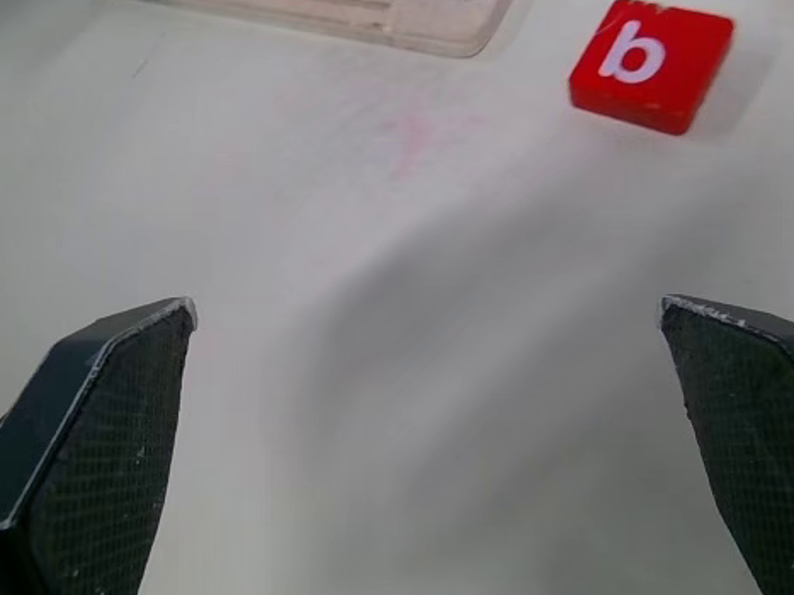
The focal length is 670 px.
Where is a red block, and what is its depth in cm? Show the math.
Pixel: (645, 72)
Edges: (588, 44), (712, 80)
Size in pixels = √((712 - 588)² + (80 - 44)²) = 129 px
Real size ≈ 3.0 cm
Distance = focal length × real size / size in pixels = 670 × 3.0 / 129 = 15.6 cm
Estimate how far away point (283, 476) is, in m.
0.145
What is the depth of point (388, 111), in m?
0.183
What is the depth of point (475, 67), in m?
0.182
